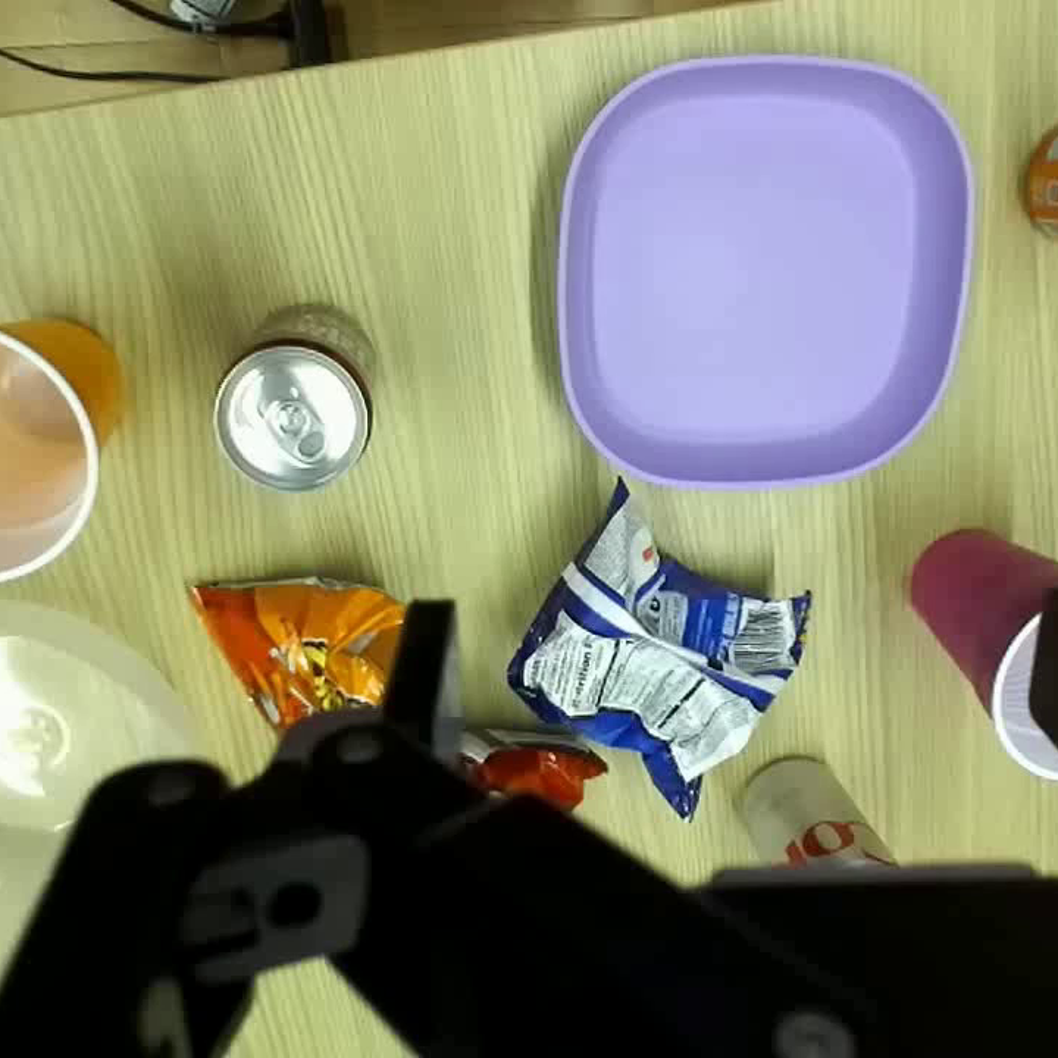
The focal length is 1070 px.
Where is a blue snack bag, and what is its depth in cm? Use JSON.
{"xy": [663, 661], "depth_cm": 50.0}
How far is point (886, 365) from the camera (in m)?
0.515
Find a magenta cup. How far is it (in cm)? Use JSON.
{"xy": [979, 604], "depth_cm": 48.4}
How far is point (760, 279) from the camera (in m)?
0.495
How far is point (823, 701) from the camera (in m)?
0.574
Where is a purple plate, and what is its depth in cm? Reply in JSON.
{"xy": [763, 281], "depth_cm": 49.5}
